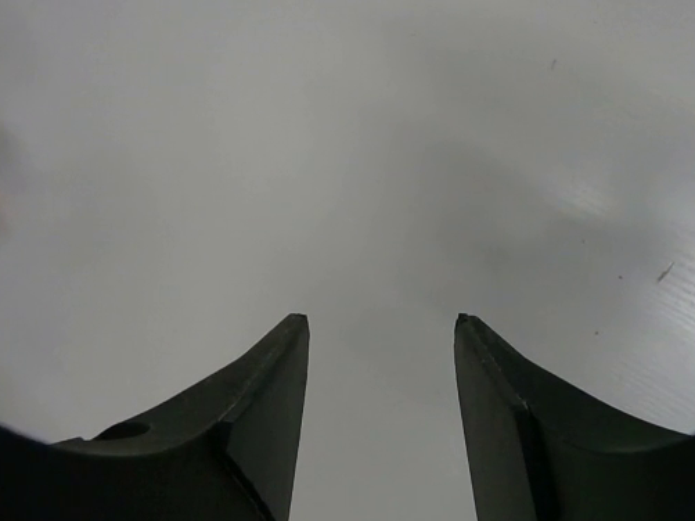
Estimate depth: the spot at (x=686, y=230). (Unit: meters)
Approx. 0.279 m

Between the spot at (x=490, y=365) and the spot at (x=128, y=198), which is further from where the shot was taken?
The spot at (x=128, y=198)

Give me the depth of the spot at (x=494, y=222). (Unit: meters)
Approx. 0.326 m

